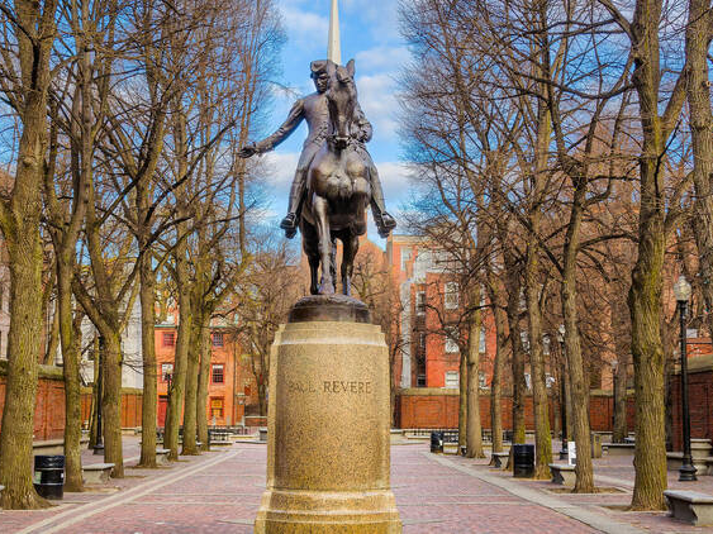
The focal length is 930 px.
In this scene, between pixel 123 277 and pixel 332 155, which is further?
pixel 123 277

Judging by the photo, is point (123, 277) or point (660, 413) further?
point (123, 277)

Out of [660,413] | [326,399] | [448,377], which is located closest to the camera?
[326,399]

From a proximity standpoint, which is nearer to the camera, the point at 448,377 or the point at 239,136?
the point at 239,136

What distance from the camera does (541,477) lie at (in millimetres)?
22962

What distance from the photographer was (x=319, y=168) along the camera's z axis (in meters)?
10.6

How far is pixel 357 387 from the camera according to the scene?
947cm

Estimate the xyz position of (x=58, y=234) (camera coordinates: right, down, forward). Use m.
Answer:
(-6.03, -0.65, 18.59)

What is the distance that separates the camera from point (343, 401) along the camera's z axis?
9392 mm

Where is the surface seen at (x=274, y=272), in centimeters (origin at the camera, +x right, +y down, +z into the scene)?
(-386, 27, 4330)

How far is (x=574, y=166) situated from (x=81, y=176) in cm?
906

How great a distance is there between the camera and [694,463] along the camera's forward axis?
1095 inches

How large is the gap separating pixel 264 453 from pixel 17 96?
2465 centimetres

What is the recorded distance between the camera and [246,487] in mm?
20554

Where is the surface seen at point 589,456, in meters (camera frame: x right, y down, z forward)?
(4.73, 3.85, 18.98)

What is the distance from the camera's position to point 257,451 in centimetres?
4091

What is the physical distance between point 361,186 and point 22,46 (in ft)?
25.0

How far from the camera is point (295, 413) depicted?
941cm

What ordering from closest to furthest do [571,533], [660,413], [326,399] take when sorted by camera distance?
[326,399]
[571,533]
[660,413]

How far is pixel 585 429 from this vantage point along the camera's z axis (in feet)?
62.1

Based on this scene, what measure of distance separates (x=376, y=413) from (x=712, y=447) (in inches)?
876

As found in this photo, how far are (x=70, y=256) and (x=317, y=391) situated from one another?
9.19m

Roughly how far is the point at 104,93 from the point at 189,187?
886 cm
